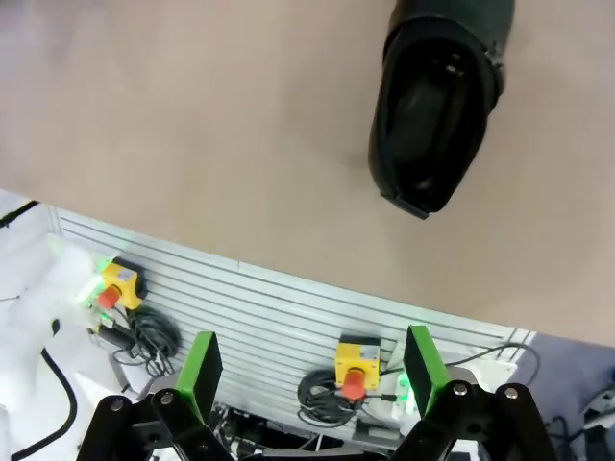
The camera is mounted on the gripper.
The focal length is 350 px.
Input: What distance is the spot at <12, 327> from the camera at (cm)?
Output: 47.8 cm
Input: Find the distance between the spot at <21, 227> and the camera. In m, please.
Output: 0.785 m
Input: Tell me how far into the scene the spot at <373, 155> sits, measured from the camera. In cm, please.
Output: 22.0 cm
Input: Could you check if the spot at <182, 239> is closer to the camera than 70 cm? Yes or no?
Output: yes
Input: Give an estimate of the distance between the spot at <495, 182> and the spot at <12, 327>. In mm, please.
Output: 787 mm
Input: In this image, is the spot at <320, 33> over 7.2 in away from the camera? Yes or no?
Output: yes
